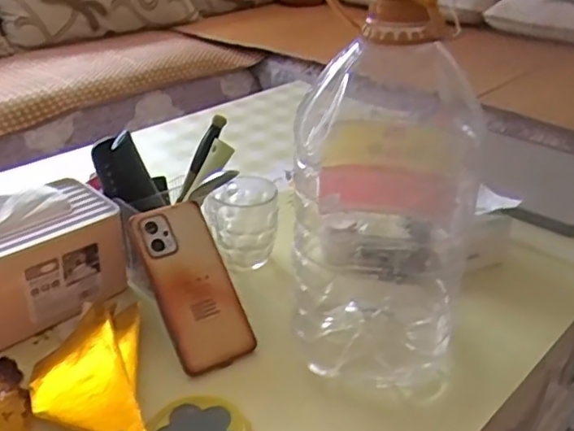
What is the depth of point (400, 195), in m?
0.447
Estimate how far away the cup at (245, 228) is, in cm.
69.1
